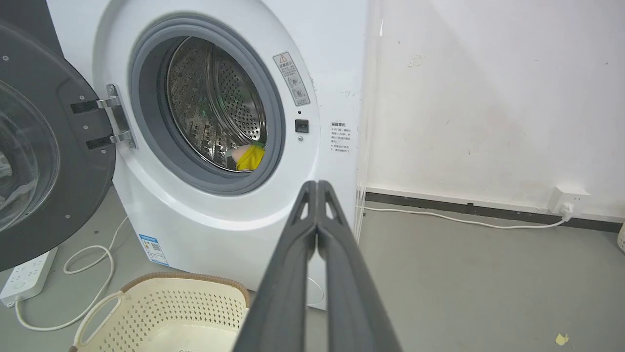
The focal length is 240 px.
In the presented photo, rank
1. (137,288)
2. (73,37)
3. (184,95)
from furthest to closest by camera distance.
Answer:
(184,95), (137,288), (73,37)

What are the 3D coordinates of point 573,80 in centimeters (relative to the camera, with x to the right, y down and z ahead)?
(75.8, -26.4, 64.3)

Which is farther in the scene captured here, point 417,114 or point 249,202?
point 417,114

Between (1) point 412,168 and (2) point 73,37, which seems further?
(1) point 412,168

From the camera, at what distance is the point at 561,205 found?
0.772 metres

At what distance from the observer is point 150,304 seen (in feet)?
1.806

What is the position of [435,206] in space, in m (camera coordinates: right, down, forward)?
(0.490, 0.131, 0.930)

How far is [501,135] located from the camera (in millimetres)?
762

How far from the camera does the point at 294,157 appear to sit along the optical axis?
429 mm

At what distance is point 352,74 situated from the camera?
322 mm

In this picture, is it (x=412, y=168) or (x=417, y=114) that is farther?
(x=412, y=168)

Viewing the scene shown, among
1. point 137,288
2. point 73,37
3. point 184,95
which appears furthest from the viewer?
point 184,95

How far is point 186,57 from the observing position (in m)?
0.548

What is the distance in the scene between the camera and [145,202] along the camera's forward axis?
593mm

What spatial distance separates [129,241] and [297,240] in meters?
1.037

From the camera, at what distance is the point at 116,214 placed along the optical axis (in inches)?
39.65

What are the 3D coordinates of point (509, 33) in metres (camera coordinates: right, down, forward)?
(0.557, -0.390, 0.641)

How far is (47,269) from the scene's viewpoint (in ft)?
2.401

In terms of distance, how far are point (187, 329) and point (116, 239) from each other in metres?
0.531

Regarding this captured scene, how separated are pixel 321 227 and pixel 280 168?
374 millimetres

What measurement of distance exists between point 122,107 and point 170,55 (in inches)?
5.92

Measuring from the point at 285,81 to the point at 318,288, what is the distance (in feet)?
1.449

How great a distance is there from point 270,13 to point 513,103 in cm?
78.5
